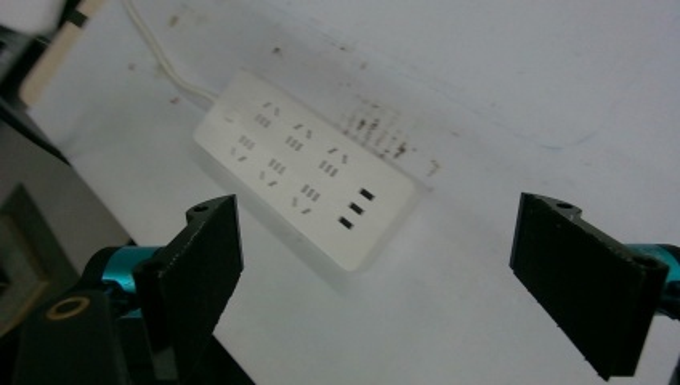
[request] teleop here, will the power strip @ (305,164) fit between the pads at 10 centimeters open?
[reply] Yes.
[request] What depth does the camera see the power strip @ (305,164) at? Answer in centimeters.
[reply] Close to 29.9 centimeters.
